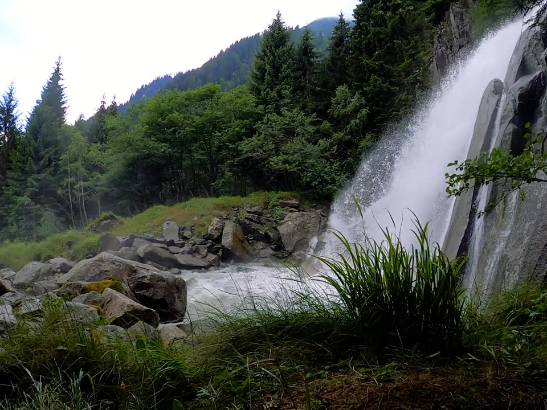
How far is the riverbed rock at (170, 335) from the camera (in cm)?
475.8
